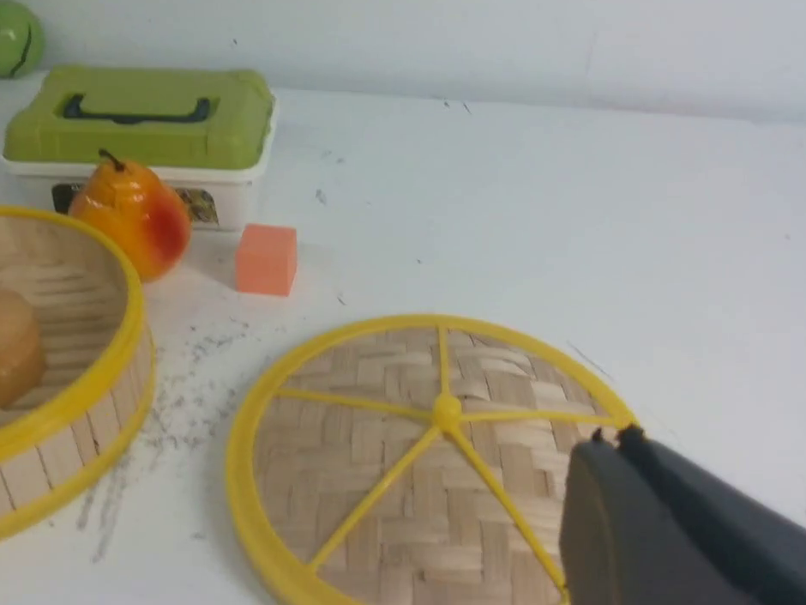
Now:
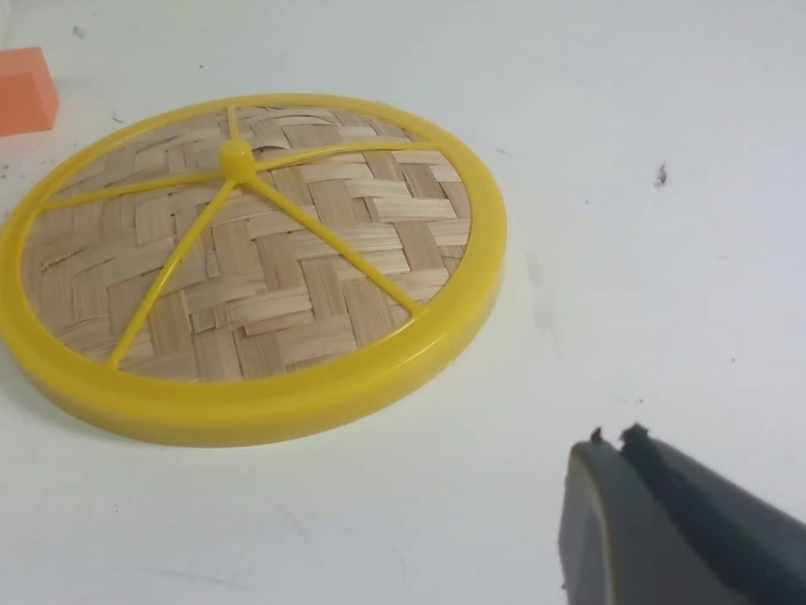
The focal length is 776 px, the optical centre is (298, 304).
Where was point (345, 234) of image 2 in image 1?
[523, 505]
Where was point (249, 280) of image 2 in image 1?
[435, 527]
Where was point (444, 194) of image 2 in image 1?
hidden
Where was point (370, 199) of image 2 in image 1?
[550, 474]
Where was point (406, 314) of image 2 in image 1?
[560, 597]
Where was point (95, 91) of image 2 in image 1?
[328, 266]
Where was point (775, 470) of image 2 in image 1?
out of view
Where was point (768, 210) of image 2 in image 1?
out of view
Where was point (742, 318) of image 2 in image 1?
out of view
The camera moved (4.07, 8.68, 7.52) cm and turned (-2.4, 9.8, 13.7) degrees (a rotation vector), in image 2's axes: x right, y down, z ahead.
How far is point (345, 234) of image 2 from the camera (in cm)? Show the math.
Match in image 1: (523, 505)
Lens distortion: small
Corrected for the turn = (523, 505) rotated by (2.4, -9.8, -13.7) degrees = (420, 423)
Shift in y = 423 − 234 = 189 px
Pixels from centre = 423 − 304 = 119 px
Depth = (focal length × move down − pixels from centre × move ahead) / shift = (776 × 8.68 − 119 × 7.52) / 189 = (6735.68 − 894.88) / 189 = 5840.8 / 189 = 30.9 cm
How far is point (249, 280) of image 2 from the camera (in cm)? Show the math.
Match in image 1: (435, 527)
Lens distortion: small
Corrected for the turn = (435, 527) rotated by (2.4, -9.8, -13.7) degrees = (345, 466)
Shift in y = 466 − 280 = 186 px
Pixels from centre = 466 − 304 = 162 px
Depth = (focal length × move down − pixels from centre × move ahead) / shift = (776 × 8.68 − 162 × 7.52) / 186 = (6735.68 − 1218.24) / 186 = 5517.44 / 186 = 29.7 cm
